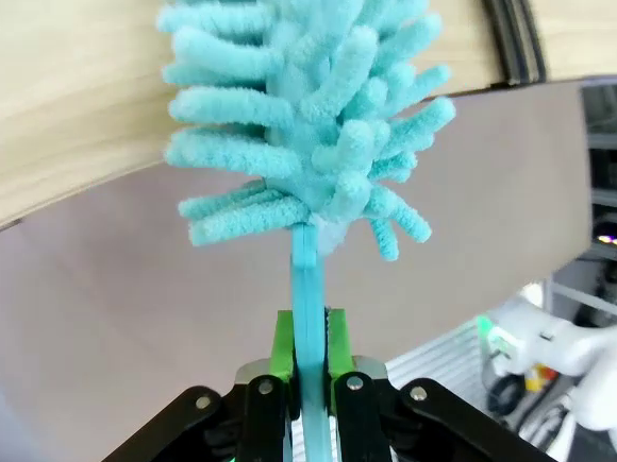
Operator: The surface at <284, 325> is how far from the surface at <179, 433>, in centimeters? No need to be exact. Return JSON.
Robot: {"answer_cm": 6}
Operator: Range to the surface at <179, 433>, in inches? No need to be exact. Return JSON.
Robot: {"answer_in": 4}
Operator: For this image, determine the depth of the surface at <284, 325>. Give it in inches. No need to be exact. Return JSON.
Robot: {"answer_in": 5}
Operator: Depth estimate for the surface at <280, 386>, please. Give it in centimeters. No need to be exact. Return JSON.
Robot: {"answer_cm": 11}
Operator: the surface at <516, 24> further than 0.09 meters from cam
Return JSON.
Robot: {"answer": true}
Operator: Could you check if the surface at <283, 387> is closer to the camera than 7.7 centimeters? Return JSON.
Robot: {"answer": false}
